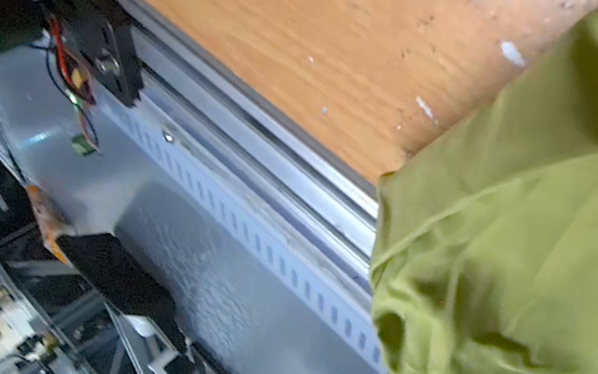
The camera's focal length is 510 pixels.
Please report the distance between the lens and point [580, 138]. Answer: 0.096 m
Can you tell if point [343, 93] is closer to the camera than point [228, 95]? Answer: Yes
is the camera less than 0.064 m away from point [565, 220] Answer: No
